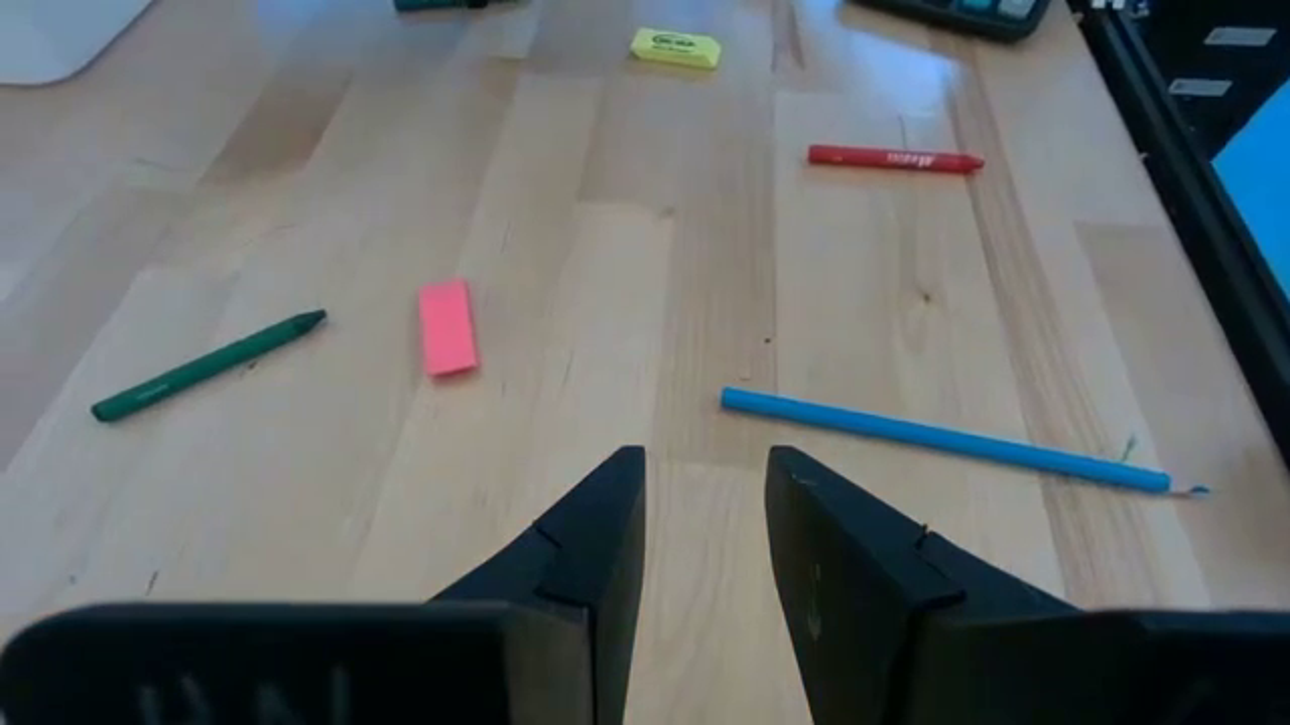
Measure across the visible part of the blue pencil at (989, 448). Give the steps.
True size ≈ 16.2 cm
Edge pixels: (721, 395), (1170, 485)
Size in pixels = sqrt((1170 - 721)^2 + (485 - 395)^2) = 458 px
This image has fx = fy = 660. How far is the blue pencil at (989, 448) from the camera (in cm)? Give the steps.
Depth = focal length * true size / size in pixels = 660 * 16.2 / 458 = 23.3 cm
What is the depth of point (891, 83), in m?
0.36
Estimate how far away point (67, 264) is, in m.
0.29
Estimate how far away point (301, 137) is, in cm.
34.0
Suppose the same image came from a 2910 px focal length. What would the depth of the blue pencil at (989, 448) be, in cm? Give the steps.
Depth = focal length * true size / size in pixels = 2910 * 16.2 / 458 = 102.9 cm
